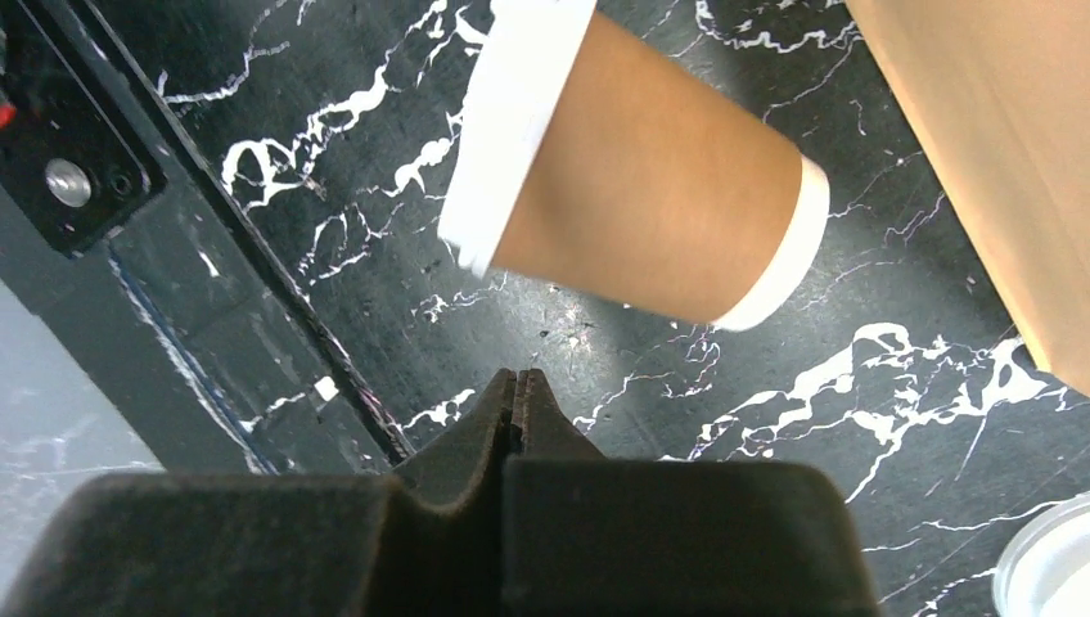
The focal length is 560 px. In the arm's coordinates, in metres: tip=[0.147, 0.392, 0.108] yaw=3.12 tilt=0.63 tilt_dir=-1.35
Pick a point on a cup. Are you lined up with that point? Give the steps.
Cup: at (630, 193)
Going straight down, the gripper lands at: (562, 300)
Offset right in the image ≈ 0.029 m
Offset up in the image ≈ 0.049 m
Image right, in the arm's axes = (cos(yaw), sin(yaw)) = (cos(3.12), sin(3.12)) = (-1.000, 0.022)
Image up, in the arm's axes = (-sin(yaw), cos(yaw)) = (-0.022, -1.000)
Move = offset right × image right + offset up × image up = 0.029 × (-1.000, 0.022) + 0.049 × (-0.022, -1.000) = (-0.030, -0.048) m
Target = tip + move = (0.147, 0.392) + (-0.030, -0.048) = (0.117, 0.344) m
Length of the move = √((-0.030)² + (-0.048)²) = 0.057 m
Lined up (within 0.02 m)? 0.057 ≥ 0.02, so no
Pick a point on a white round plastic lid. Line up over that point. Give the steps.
White round plastic lid: at (1043, 571)
Going straight down, the gripper lands at: (562, 300)
Offset right in the image ≈ 0.199 m
Offset up in the image ≈ -0.106 m
Image right, in the arm's axes = (cos(yaw), sin(yaw)) = (cos(3.12), sin(3.12)) = (-1.000, 0.022)
Image up, in the arm's axes = (-sin(yaw), cos(yaw)) = (-0.022, -1.000)
Move = offset right × image right + offset up × image up = 0.199 × (-1.000, 0.022) + (-0.106) × (-0.022, -1.000) = (-0.197, 0.110) m
Target = tip + move = (0.147, 0.392) + (-0.197, 0.110) = (-0.050, 0.502) m
Length of the move = √((-0.197)² + 0.110²) = 0.226 m
Already lined up (within 0.02 m)? 0.226 ≥ 0.02, so no
